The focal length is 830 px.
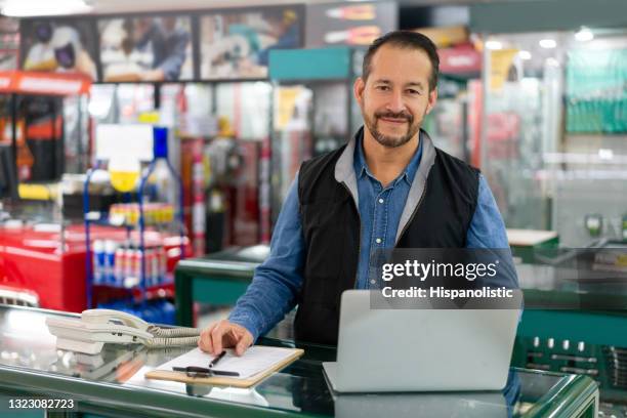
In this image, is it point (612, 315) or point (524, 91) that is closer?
point (612, 315)

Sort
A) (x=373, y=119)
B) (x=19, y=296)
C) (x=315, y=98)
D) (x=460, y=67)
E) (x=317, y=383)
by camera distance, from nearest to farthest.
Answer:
(x=317, y=383) < (x=373, y=119) < (x=19, y=296) < (x=315, y=98) < (x=460, y=67)

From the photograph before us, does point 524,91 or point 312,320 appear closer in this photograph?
point 312,320

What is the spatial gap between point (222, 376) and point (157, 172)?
821 centimetres

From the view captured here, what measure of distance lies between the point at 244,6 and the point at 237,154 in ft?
6.17

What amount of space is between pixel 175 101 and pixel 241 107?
1018 mm

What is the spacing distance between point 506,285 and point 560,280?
181cm

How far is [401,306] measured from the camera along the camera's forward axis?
179 centimetres

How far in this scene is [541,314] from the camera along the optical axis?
135 inches

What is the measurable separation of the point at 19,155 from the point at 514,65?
5.29m

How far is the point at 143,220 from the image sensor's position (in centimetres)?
661

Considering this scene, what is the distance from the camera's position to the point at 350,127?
750 centimetres

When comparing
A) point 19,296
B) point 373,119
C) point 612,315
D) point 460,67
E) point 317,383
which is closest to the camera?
point 317,383

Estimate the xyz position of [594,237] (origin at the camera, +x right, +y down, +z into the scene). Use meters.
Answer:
(2.17, 0.22, 6.38)

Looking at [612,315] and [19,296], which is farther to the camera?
[19,296]

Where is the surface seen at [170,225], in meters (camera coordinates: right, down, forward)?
(-1.24, 0.15, 7.18)

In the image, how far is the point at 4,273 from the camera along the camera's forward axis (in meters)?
6.51

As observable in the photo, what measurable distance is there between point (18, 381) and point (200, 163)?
793 cm

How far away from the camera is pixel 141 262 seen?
6316 mm

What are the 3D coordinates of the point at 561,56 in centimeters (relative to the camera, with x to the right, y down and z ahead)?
(209, -128, 694)

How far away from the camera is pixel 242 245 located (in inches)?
428

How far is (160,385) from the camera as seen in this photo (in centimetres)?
197

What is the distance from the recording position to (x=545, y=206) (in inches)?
280
